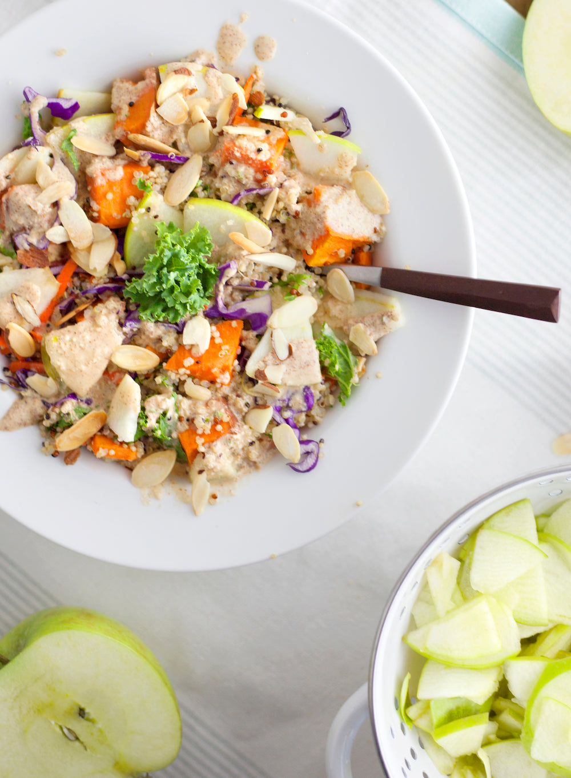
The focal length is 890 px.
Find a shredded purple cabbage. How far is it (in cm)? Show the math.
Position in the image: (238, 309)
Endpoints: (216, 284), (266, 325)
Span in the image = √((266 - 216)² + (325 - 284)²) = 65 px
Physical span ≈ 2.4 cm
Depth = focal length · physical span / span in the image = 890 · 2.4 / 65 = 32.9 cm
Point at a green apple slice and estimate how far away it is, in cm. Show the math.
Position in the image: (470, 635)
Endpoints: (407, 644), (517, 628)
Span in the image = √((517 - 407)² + (644 - 628)²) = 111 px
Physical span ≈ 4.2 cm
Depth = focal length · physical span / span in the image = 890 · 4.2 / 111 = 33.7 cm
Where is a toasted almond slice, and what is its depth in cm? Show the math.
Position in the image: (184, 180)
Endpoints: (168, 204), (200, 154)
Span in the image = √((200 - 168)² + (204 - 154)²) = 59 px
Physical span ≈ 2.2 cm
Depth = focal length · physical span / span in the image = 890 · 2.2 / 59 = 33.2 cm
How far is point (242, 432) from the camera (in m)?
0.345
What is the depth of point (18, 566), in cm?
40.6
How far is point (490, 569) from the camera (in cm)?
34.4
